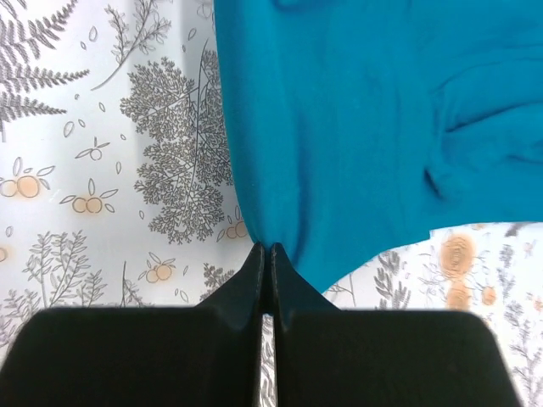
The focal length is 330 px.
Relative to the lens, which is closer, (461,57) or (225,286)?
(225,286)

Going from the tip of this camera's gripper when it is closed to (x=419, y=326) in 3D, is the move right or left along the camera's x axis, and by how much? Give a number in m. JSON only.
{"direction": "right", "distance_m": 0.016}

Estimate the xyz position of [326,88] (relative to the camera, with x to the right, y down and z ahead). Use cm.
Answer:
(3.9, -8.5, 23.9)

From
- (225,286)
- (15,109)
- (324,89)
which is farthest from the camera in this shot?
(324,89)

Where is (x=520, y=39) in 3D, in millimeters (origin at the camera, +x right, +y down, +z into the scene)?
(212, -143, 281)

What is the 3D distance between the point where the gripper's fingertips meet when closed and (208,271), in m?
0.096

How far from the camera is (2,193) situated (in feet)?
0.627

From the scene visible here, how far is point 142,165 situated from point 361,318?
20.6 centimetres

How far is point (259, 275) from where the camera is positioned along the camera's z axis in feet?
0.342

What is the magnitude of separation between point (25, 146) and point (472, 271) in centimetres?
36.2

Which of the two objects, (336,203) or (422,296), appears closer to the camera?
(336,203)

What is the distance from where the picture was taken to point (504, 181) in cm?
28.8

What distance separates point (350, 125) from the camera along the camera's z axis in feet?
0.810

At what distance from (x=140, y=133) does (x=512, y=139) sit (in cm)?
29.4

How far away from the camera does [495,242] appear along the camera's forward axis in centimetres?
31.2

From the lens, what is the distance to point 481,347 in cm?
3.1

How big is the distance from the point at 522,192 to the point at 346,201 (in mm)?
173

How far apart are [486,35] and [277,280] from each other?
29.6 cm

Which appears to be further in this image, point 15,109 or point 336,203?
point 336,203

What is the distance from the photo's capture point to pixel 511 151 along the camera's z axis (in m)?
0.282

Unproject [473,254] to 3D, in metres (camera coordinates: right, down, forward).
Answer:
(0.185, 0.044, 0.304)

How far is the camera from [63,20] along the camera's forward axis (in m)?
0.195

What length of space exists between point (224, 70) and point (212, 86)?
2.5 centimetres

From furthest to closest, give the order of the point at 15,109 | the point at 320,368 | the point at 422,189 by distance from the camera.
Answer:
the point at 422,189 > the point at 15,109 > the point at 320,368

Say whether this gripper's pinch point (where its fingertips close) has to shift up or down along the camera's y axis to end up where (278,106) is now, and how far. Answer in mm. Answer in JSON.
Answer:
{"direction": "up", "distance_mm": 84}

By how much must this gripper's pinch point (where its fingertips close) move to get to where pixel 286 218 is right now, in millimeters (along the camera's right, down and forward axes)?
(11, -12, 68)

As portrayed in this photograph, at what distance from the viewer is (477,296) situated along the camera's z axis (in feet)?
1.014
